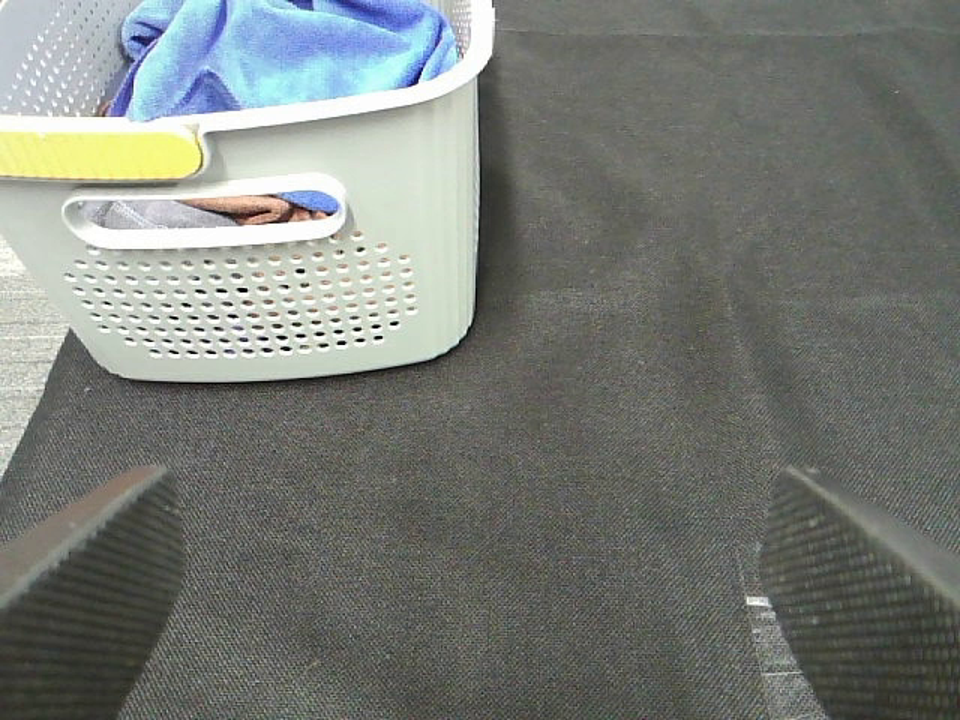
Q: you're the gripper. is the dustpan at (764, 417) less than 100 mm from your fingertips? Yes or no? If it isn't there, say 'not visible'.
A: not visible
Q: How much lateral travel brings the tool tip in line with the pale grey perforated plastic basket at (302, 300)? A rough figure will do. If it isn't there, say 'not visible'.
A: 86 mm left
